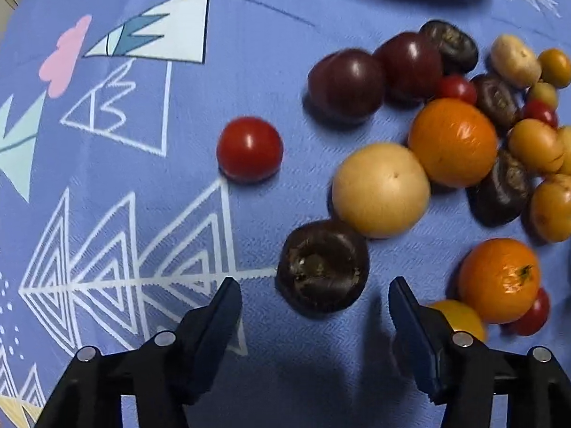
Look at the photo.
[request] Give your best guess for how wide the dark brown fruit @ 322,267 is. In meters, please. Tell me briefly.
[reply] The span of the dark brown fruit @ 322,267 from edge to edge is 0.038 meters.
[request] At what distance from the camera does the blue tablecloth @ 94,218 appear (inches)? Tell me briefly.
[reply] The camera sees the blue tablecloth @ 94,218 at a depth of 5.0 inches.
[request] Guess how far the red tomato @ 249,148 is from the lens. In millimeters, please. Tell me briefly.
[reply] In camera coordinates, the red tomato @ 249,148 has a depth of 120 millimeters.
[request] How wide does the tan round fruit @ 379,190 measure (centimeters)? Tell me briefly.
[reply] The breadth of the tan round fruit @ 379,190 is about 4.4 centimeters.
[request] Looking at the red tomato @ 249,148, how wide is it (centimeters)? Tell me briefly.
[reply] The real-world width of the red tomato @ 249,148 is close to 3.0 centimeters.
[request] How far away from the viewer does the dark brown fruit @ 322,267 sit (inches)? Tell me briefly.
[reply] The distance from the camera to the dark brown fruit @ 322,267 is 4.6 inches.
